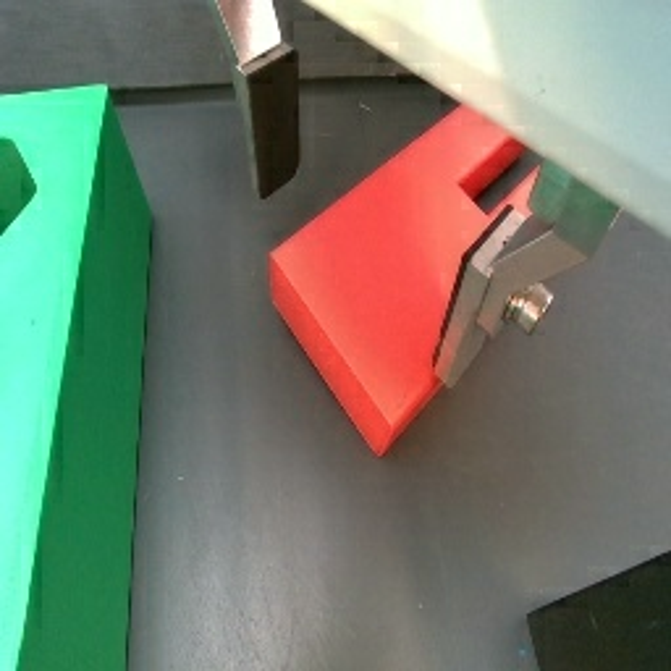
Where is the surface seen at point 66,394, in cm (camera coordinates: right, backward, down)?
(-6.5, -10.2, 1.1)

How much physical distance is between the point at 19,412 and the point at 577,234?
12.9cm

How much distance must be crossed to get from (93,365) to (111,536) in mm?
37

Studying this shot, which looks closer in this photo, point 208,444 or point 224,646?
point 224,646

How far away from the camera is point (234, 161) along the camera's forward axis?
0.691ft

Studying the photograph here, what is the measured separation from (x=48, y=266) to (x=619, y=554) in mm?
186

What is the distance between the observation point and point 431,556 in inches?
5.13

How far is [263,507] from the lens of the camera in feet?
0.448

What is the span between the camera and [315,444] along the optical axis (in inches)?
5.75

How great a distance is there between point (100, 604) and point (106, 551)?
1.0 cm

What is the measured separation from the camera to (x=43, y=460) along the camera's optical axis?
0.091 meters

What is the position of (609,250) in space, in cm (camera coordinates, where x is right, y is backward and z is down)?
(13.0, -18.7, -3.0)

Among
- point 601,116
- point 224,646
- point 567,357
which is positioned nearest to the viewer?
point 601,116

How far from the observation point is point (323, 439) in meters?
0.147

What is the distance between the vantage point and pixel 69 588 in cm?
9.3

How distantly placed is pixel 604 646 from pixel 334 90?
0.735 ft

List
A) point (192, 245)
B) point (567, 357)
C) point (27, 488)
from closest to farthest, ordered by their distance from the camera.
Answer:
point (27, 488), point (567, 357), point (192, 245)

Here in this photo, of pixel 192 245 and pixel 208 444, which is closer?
pixel 208 444

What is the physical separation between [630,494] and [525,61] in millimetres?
128

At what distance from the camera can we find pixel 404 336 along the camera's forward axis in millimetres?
135

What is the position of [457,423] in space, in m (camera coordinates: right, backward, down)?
(0.047, -0.150, 0.023)

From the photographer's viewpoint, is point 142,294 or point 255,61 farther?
point 142,294

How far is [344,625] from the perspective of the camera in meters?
0.122
